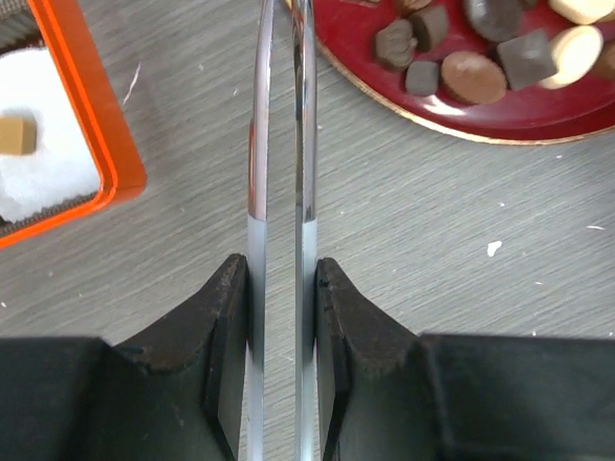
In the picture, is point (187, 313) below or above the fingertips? Below.
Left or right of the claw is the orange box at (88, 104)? Left.
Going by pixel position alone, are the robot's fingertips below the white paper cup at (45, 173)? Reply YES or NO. YES.
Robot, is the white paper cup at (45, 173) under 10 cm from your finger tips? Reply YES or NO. NO.
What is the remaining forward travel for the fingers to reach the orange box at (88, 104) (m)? 0.100 m.
